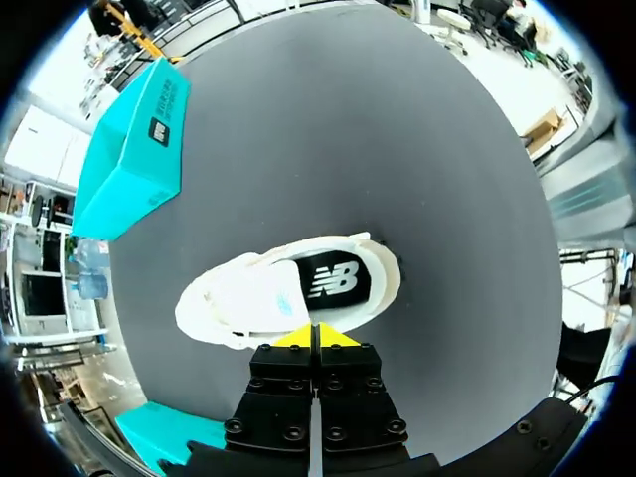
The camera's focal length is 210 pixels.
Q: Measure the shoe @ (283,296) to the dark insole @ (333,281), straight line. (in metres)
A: They're about 0.060 m apart.
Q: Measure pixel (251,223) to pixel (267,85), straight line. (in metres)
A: They're about 0.277 m apart.
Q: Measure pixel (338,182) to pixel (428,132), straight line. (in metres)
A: They're about 0.170 m apart.
